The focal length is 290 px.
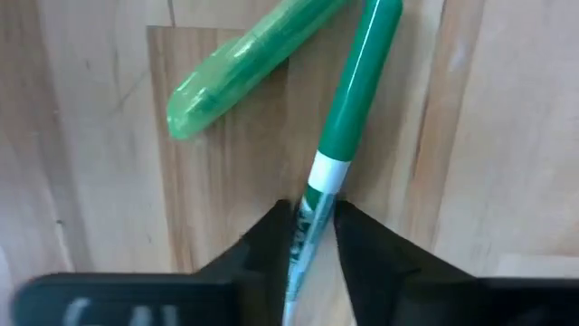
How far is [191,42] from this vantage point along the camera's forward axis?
0.08m

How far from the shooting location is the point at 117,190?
0.311 feet

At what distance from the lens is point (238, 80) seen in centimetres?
7.7

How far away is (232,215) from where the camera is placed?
0.322ft

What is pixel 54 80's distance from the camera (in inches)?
3.21

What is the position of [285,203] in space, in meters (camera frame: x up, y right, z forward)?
(-0.012, -0.002, 0.096)

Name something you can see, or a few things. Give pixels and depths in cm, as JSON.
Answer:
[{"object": "green marker", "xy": [348, 100], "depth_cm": 7.6}, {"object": "light green highlighter", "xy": [240, 63], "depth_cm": 7.6}]

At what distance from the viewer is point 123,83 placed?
82mm

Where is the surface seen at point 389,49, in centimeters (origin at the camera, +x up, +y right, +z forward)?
(3.0, 2.5, 7.4)

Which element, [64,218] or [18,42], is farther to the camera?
[64,218]

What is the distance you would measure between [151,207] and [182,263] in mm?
24

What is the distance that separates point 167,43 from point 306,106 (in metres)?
0.04

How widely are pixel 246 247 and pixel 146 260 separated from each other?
0.192 feet

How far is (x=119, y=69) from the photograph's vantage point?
0.264ft

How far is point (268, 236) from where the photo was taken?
7.4 centimetres

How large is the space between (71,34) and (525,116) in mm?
128
